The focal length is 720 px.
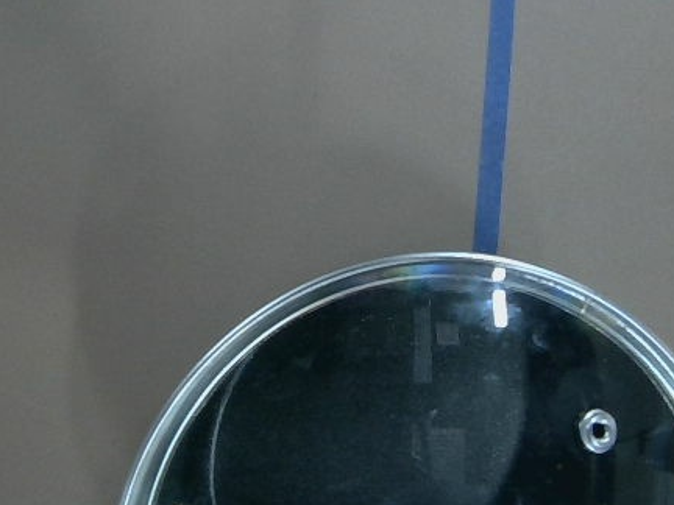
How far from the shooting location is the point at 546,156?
283 mm

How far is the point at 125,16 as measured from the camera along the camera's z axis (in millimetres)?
278

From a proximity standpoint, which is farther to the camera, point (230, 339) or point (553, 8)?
point (553, 8)

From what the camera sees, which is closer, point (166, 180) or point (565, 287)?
point (565, 287)

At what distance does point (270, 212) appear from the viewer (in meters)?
0.282

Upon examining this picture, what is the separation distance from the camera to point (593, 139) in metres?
0.283

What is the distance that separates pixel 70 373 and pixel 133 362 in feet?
0.076

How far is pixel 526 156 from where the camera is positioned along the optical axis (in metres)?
0.283

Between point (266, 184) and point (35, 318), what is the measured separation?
0.326ft

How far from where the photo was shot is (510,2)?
0.280 meters

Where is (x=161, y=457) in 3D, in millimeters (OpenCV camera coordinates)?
(-49, 58, 212)

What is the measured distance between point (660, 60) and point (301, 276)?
169 mm

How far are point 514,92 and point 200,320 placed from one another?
15.1 centimetres

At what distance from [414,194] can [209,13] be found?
0.345 feet

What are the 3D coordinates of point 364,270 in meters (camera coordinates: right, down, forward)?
(0.008, 0.005, 0.223)

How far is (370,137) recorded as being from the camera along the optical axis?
0.281 m

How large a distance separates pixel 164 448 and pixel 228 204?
0.333 ft

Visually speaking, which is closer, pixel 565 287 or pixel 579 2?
pixel 565 287

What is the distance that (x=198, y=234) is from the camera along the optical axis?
28.2cm

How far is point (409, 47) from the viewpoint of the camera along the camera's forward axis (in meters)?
0.280

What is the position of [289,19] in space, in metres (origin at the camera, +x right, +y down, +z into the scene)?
(-0.019, -0.091, 0.279)
